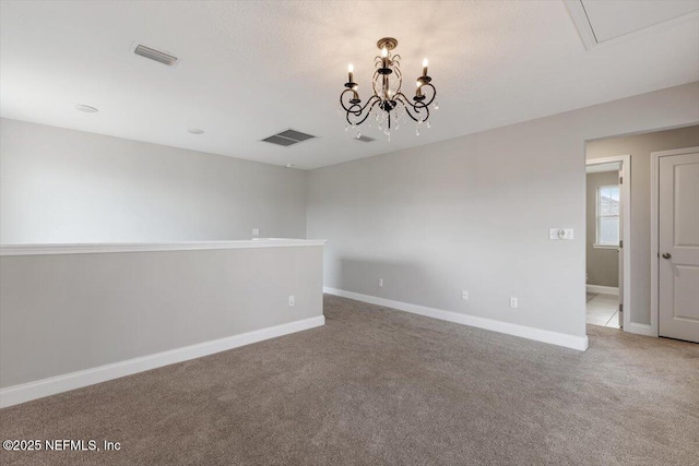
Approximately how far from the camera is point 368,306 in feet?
17.1

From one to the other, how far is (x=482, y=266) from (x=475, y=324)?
0.79 metres

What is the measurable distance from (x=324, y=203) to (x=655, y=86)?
4990 millimetres

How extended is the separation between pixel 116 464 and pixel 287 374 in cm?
125

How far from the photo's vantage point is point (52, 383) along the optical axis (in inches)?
91.8

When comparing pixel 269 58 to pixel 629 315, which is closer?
pixel 269 58

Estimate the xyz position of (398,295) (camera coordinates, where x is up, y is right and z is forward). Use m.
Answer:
(-1.03, 0.80, 5.07)

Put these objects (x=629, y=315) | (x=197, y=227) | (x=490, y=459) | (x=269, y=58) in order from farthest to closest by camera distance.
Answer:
(x=197, y=227)
(x=629, y=315)
(x=269, y=58)
(x=490, y=459)

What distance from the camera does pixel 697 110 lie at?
2.78 m

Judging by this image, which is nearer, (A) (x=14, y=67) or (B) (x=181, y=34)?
(B) (x=181, y=34)

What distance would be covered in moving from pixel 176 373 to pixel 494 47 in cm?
368

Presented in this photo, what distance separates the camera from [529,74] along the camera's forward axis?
2.65 m

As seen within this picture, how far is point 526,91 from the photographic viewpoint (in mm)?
2947

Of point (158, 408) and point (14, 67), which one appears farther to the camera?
point (14, 67)

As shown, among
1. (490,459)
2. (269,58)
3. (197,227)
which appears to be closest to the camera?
(490,459)

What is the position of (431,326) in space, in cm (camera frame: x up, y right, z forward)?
(-126, 111, 410)

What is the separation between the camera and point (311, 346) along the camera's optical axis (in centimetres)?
334

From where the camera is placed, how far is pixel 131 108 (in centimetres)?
349

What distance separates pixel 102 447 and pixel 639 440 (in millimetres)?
3205

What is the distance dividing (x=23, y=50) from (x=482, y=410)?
4348mm

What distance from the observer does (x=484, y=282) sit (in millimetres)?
4094

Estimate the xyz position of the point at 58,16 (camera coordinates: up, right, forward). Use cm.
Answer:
(140, -188, 197)

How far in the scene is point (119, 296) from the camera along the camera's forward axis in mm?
2645
